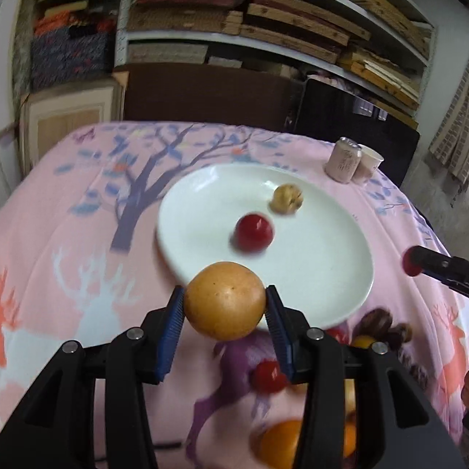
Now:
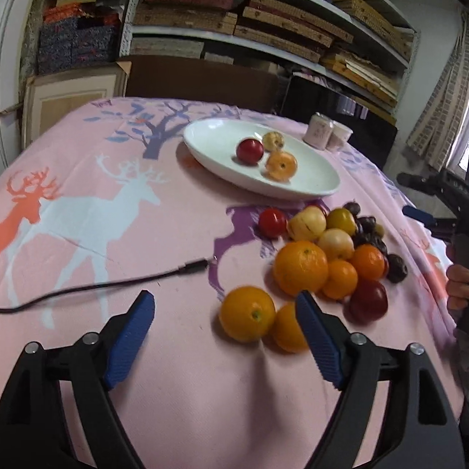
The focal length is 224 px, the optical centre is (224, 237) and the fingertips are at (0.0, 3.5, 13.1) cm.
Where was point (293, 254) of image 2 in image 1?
[281, 452]
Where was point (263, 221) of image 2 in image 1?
[259, 375]
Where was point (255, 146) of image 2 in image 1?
[261, 228]
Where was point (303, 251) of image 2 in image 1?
[292, 450]
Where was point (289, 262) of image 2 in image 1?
[273, 460]
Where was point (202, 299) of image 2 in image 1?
out of view
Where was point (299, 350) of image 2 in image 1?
out of view
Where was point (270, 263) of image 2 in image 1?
[261, 427]
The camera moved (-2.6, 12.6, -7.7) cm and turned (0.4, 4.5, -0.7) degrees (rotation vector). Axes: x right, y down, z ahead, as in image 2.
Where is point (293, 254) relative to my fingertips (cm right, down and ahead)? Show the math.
Match in image 1: (281, 452)
Lens distortion: too large to triangulate
Depth by eye ≈ 16.7 cm
Right of the camera ≈ 5.4 cm
Down from the camera ≈ 1.3 cm
Offset = (right, down, depth) − fingertips = (5.4, 1.3, 16.7) − (0.0, 3.5, 13.1) = (5.4, -2.2, 3.6) cm
Between the fingers? no
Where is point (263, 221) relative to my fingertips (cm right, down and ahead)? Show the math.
Match in image 1: (259, 375)
Lens distortion: too large to triangulate
Depth by eye ≈ 22.2 cm
Right of the camera ≈ 4.0 cm
Down from the camera ≈ -1.5 cm
Offset = (right, down, depth) − fingertips = (4.0, -1.5, 22.2) − (0.0, 3.5, 13.1) = (4.0, -5.0, 9.1) cm
Between the fingers? no
